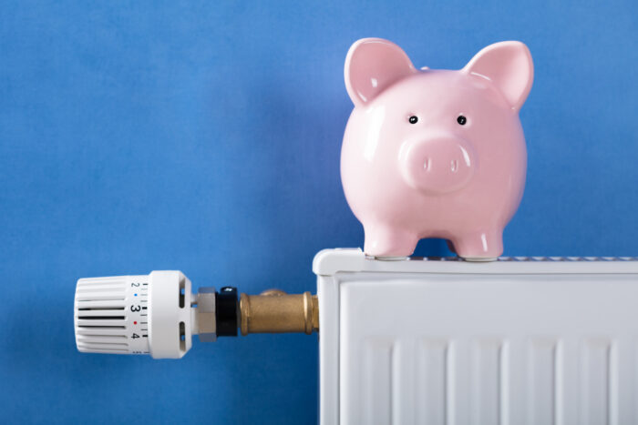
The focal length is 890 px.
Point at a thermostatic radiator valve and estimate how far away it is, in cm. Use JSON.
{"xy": [178, 313], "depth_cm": 55.3}
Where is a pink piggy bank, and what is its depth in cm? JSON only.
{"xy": [436, 147], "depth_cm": 51.0}
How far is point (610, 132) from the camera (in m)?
0.658
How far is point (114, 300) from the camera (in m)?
0.553
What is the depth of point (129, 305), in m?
0.552
